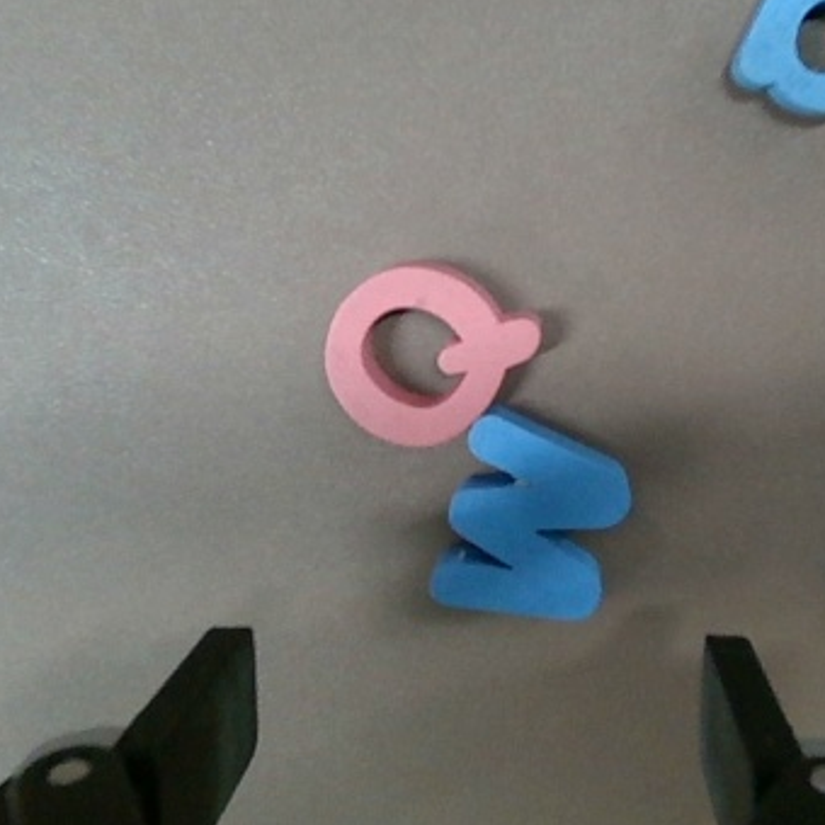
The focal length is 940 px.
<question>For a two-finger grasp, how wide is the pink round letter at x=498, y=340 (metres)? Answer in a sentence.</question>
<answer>Side to side, the width of the pink round letter at x=498, y=340 is about 0.031 meters.</answer>
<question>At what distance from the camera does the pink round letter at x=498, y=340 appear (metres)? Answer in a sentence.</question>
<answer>The distance from the camera to the pink round letter at x=498, y=340 is 0.165 meters.</answer>
